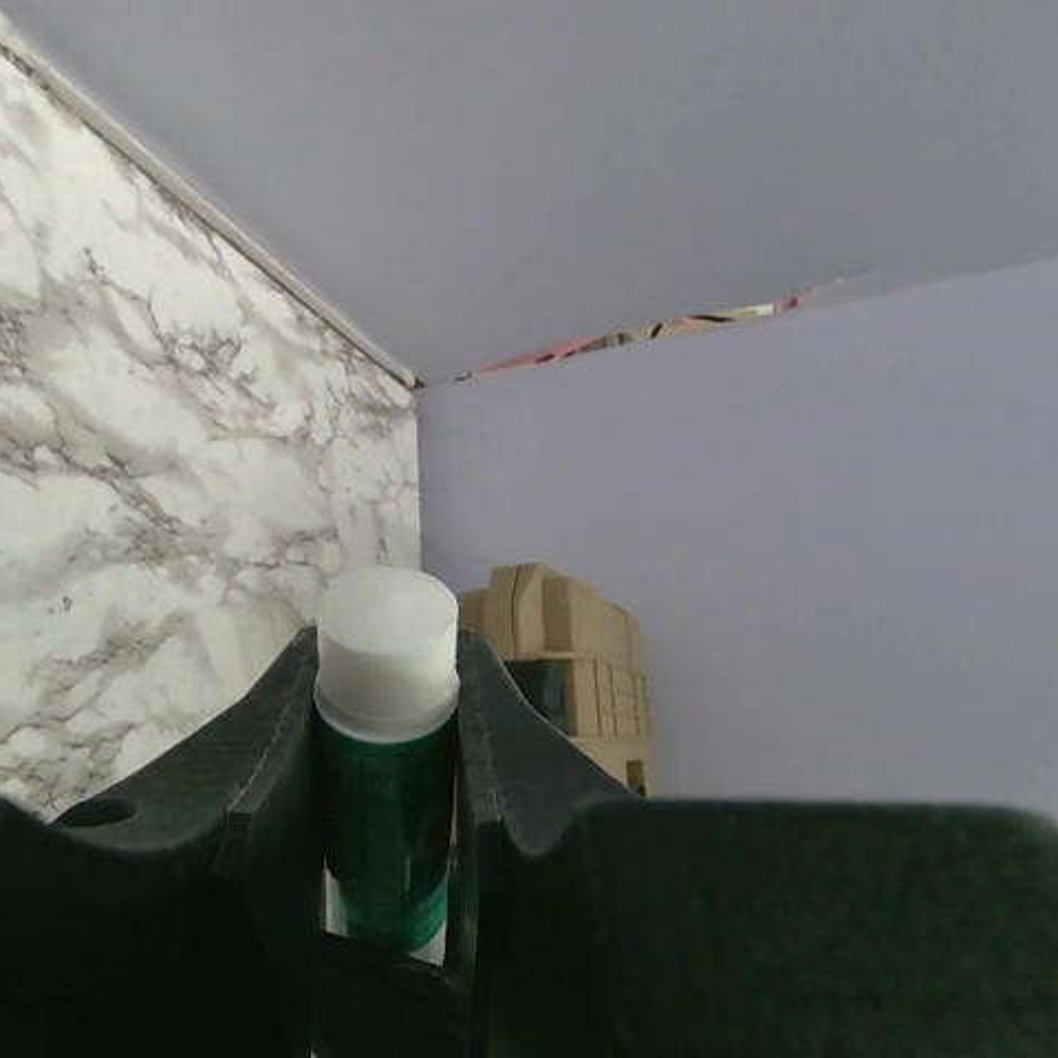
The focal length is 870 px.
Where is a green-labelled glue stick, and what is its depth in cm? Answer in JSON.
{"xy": [386, 688], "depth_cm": 10.6}
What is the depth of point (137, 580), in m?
0.507
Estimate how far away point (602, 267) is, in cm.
77.5
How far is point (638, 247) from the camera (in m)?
0.746
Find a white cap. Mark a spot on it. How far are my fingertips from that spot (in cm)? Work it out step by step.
Where the fingertips would meet: at (395, 649), depth ≈ 14.9 cm
White cap: at (386, 633), depth ≈ 10.6 cm
Ahead = object depth − fingertip depth = 10.6 − 14.9 = -4.3 cm
Right of the fingertips ≈ 0.1 cm
Down from the fingertips ≈ -0.7 cm
Distance = √(ahead² + right² + down²) = √((-4.3)² + 0.1² + (-0.7)²) = 4.4 cm
